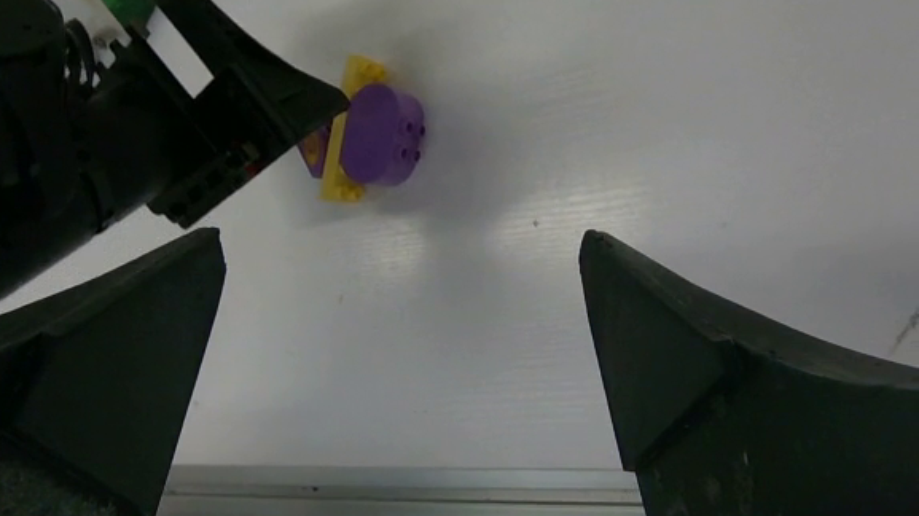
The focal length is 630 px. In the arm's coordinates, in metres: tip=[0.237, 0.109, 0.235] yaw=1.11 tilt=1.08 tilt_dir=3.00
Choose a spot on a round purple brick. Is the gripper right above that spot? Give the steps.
Round purple brick: pixel (383, 132)
Spot straight below the gripper: (621, 245)
Gap right in the picture ≈ -0.132 m
Gap up in the picture ≈ 0.067 m
Picture right, in the arm's axes = (cos(yaw), sin(yaw)) = (cos(1.11), sin(1.11)) = (0.445, 0.896)
Picture up, in the arm's axes = (-sin(yaw), cos(yaw)) = (-0.896, 0.445)
Move = gap right × picture right + gap up × picture up = -0.132 × (0.445, 0.896) + 0.067 × (-0.896, 0.445) = (-0.119, -0.088) m
New position = tip + move = (0.237, 0.109) + (-0.119, -0.088) = (0.118, 0.021) m
Distance to move = √((-0.119)² + (-0.088)²) = 0.148 m
Lined up (within 0.02 m)? 0.148 ≥ 0.02, so no
